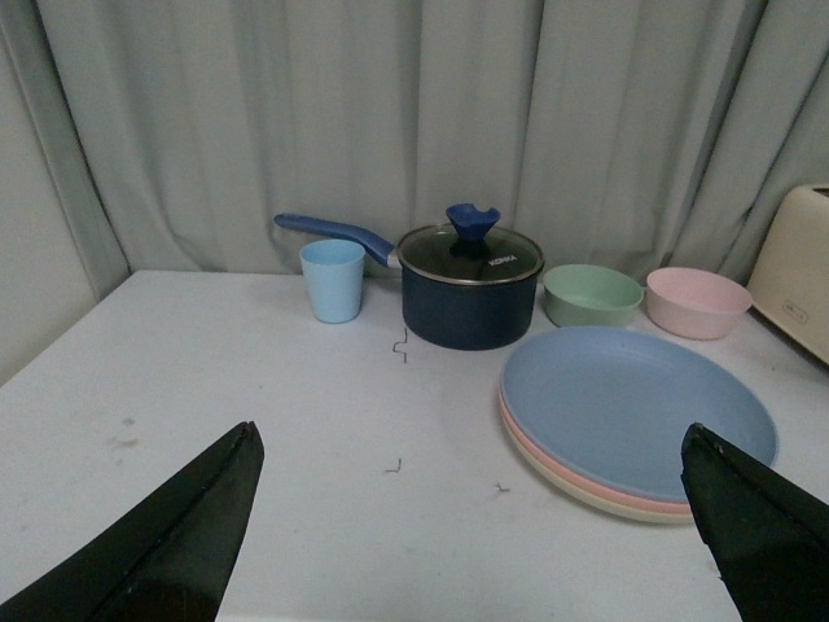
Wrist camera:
In order to align with the blue plate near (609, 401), should the arm translate left or right?
Answer:
right
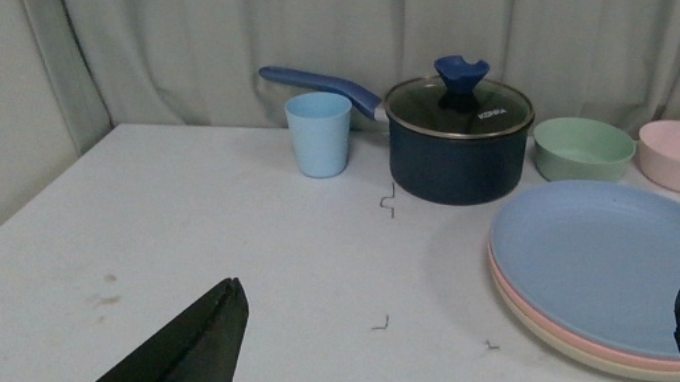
In order to align with the blue plate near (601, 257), should the arm translate left or right?
Answer:
right
